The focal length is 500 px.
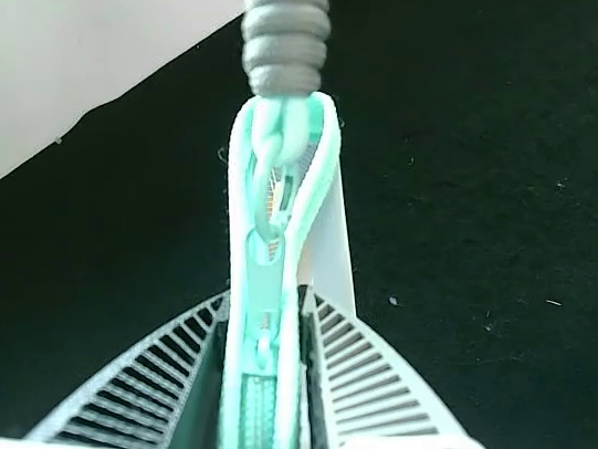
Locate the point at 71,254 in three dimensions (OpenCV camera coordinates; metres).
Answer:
(-0.211, 0.028, 0.455)

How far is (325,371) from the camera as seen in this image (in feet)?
0.332

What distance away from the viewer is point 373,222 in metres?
0.359

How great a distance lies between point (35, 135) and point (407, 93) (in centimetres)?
37.8

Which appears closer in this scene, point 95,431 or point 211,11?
point 95,431

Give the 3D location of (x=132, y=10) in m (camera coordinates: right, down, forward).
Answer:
(-0.158, -0.202, 0.471)

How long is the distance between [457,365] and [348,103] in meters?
0.226

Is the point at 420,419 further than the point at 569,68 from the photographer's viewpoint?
No

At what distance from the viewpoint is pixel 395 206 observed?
0.359 meters

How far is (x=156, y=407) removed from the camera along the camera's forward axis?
0.302ft

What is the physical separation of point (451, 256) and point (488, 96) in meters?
0.129

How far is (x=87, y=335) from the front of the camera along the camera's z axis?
15.87 inches

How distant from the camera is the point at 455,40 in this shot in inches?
16.09

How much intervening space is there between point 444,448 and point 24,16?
493 mm

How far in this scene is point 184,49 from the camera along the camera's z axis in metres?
0.526

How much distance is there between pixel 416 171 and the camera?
1.200 ft

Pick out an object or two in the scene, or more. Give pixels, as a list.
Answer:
- mint-green pouch [258, 410]

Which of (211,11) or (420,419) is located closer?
(420,419)
